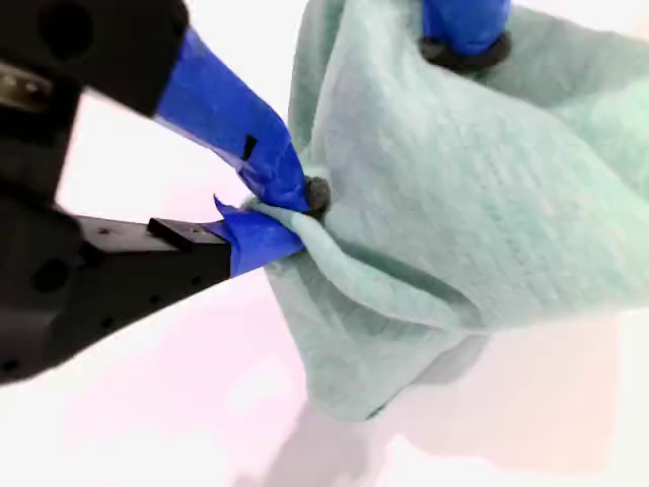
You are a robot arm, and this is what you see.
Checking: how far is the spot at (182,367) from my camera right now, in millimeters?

255 millimeters from the camera.

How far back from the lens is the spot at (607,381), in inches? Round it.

I'd estimate 6 inches.

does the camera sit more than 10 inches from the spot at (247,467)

No.

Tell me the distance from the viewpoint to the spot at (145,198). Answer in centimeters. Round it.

That's 37 centimeters.

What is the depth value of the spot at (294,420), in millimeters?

Estimated at 200 millimeters.

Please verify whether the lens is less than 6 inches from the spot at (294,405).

No.

